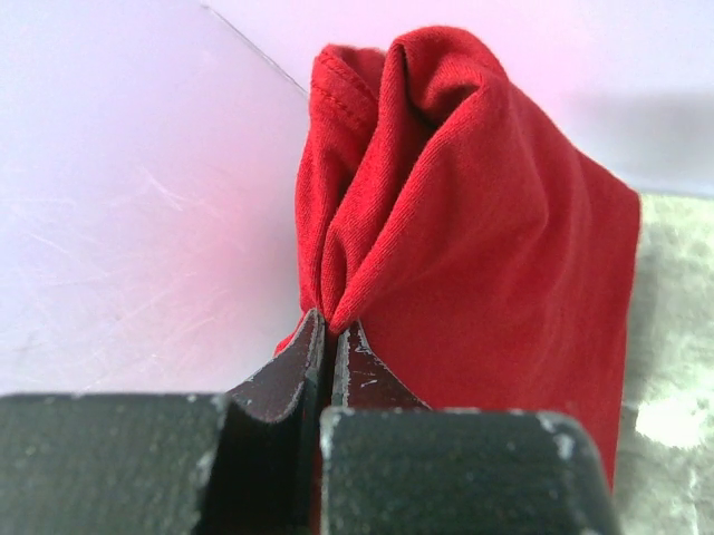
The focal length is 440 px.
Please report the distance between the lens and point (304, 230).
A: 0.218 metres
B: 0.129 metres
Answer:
B
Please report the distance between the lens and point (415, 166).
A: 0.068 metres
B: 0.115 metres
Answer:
B
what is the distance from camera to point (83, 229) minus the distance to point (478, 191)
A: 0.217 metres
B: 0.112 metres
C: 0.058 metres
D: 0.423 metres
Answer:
A
